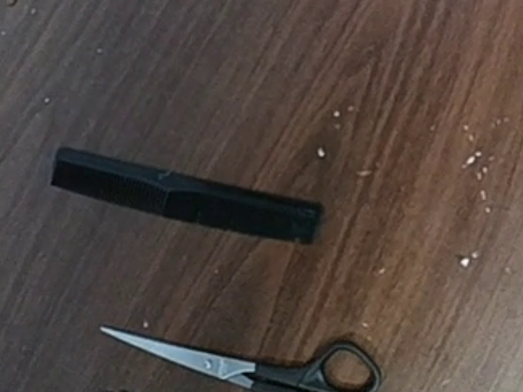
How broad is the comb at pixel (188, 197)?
1.0 in
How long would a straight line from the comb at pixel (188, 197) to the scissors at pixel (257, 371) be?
3.9 in
